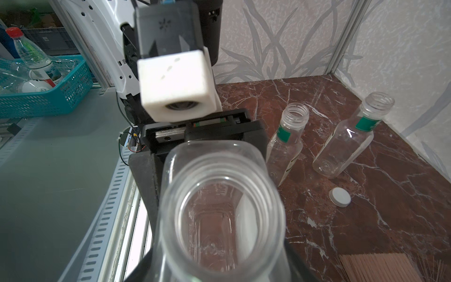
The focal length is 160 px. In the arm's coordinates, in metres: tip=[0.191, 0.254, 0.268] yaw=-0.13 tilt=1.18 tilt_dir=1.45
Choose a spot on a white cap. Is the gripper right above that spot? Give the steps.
White cap: at (339, 196)
Where the gripper would land: (223, 272)
Gap right in the picture ≈ 0.265 m
Gap up in the picture ≈ 0.131 m
Picture right, in the arm's axes = (cos(yaw), sin(yaw)) = (cos(-0.13), sin(-0.13)) = (0.992, -0.130)
Picture up, in the arm's axes = (-sin(yaw), cos(yaw)) = (0.130, 0.992)
Move = gap right × picture right + gap up × picture up = 0.265 × (0.992, -0.130) + 0.131 × (0.130, 0.992) = (0.280, 0.096) m
Target = tip + move = (0.191, 0.254) + (0.280, 0.096) = (0.471, 0.350) m
Length of the move = √(0.280² + 0.096²) = 0.296 m
Lined up (within 0.02 m)? 0.296 ≥ 0.02, so no
